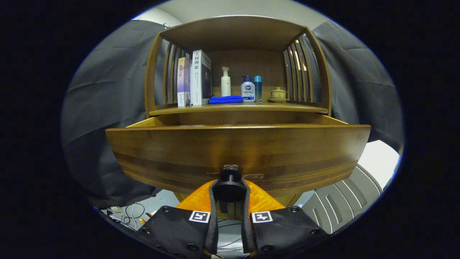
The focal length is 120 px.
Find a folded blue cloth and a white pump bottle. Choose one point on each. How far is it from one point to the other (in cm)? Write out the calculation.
Folded blue cloth: pixel (226, 98), depth ≈ 43.1 cm
White pump bottle: pixel (225, 82), depth ≈ 46.3 cm
Difference across the image ≈ 9.7 cm
Depth difference = 46.3 − 43.1 = 3.2 cm
Straight-line distance = √(difference across the image² + depth difference²) = √(9.7² + 3.2²) = 10.2 cm
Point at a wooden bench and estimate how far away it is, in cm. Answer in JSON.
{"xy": [237, 108], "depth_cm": 26.6}
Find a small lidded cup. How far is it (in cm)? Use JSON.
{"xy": [279, 94], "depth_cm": 45.9}
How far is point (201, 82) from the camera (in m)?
0.38
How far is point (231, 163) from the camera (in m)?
0.14
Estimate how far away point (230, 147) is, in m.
0.13
